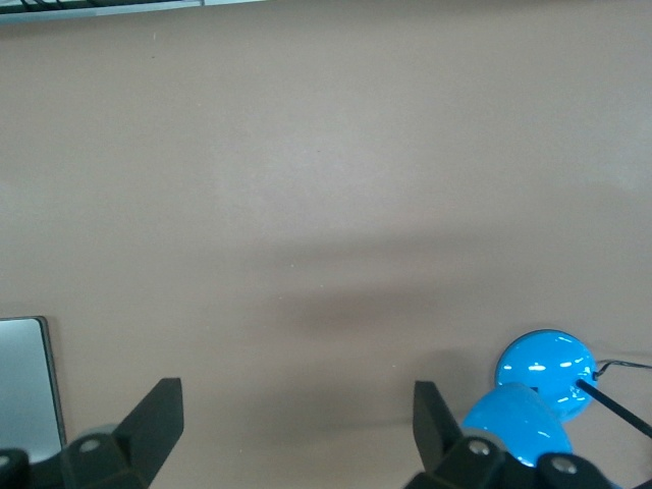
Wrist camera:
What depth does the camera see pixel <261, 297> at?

54.6 cm

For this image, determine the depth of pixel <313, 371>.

55.8 cm

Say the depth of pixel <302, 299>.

54.6 cm

